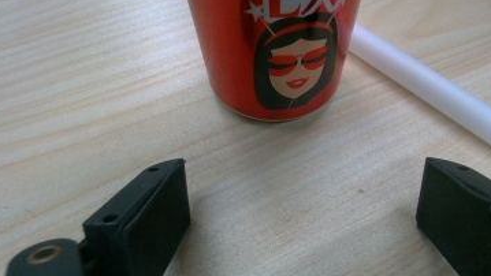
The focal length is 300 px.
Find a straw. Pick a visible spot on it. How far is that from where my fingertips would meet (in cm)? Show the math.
Where the fingertips would meet: at (307, 175), depth: about 11.4 cm
Straw: at (464, 108), depth: about 12.2 cm
Forward = object depth - fingertip depth = 12.2 - 11.4 = 0.8 cm
Right of the fingertips: about 6.6 cm
Down from the fingertips: about -2.7 cm
Total distance = sqrt(forward^2 + right^2 + down^2) = sqrt(0.8^2 + 6.6^2 + (-2.7)^2) = 7.2 cm
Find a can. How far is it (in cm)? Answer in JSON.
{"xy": [276, 53], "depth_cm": 8.9}
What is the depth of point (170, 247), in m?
0.079
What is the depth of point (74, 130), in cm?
12.0
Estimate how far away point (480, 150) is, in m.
0.117
